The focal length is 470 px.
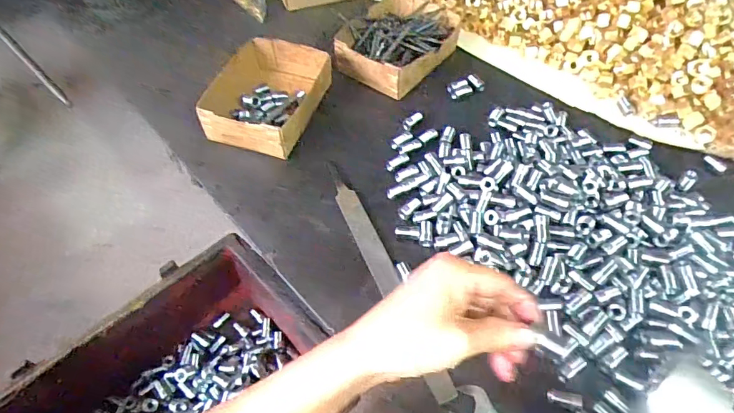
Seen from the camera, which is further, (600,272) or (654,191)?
(654,191)

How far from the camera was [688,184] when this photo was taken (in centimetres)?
54.5

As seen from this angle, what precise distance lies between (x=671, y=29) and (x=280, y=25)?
23.17 inches

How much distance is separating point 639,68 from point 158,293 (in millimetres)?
703

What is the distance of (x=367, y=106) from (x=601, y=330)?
39.7 centimetres

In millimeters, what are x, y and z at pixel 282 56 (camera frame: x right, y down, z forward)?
(-120, -212, 660)

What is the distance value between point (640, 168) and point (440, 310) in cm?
39.7

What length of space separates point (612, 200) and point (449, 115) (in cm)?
23.5

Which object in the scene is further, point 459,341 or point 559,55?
point 559,55

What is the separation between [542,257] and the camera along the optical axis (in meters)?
0.47

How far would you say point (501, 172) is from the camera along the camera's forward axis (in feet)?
1.69

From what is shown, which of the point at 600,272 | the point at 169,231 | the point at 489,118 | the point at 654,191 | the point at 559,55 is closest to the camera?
the point at 600,272

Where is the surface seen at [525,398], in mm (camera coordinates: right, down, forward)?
(137, 167, 405)

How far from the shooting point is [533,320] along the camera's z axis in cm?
30.4

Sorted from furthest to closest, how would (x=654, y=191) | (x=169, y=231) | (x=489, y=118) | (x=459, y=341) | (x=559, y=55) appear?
(x=169, y=231)
(x=559, y=55)
(x=489, y=118)
(x=654, y=191)
(x=459, y=341)

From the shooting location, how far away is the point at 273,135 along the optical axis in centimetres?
55.1

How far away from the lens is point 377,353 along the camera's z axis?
0.29 metres

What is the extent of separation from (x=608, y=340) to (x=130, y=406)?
554mm

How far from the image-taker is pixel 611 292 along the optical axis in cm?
44.4

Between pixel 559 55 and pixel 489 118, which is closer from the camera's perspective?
pixel 489 118

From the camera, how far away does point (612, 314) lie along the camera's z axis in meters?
0.44

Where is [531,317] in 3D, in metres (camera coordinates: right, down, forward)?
(0.107, 0.072, 0.304)

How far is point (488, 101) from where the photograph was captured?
0.65 meters
